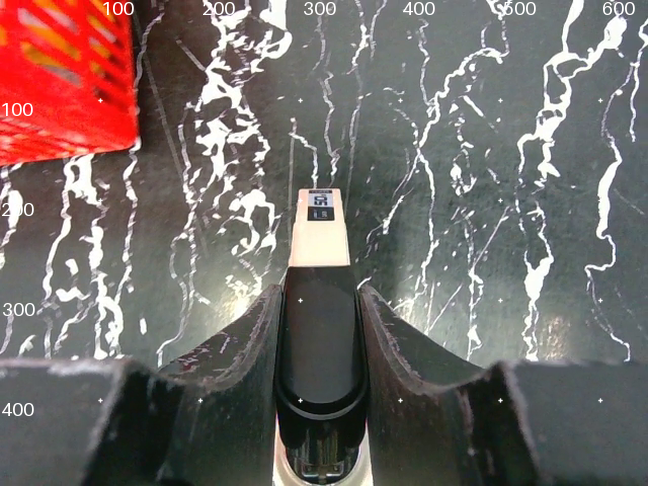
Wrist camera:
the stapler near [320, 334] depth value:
129 millimetres
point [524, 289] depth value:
250 millimetres
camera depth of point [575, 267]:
247 millimetres
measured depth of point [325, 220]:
166 millimetres
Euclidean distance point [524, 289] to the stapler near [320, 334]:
176 millimetres
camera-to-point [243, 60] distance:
274 millimetres
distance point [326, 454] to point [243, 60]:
254 millimetres
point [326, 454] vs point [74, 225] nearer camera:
Point [326, 454]
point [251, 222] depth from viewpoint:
271 millimetres
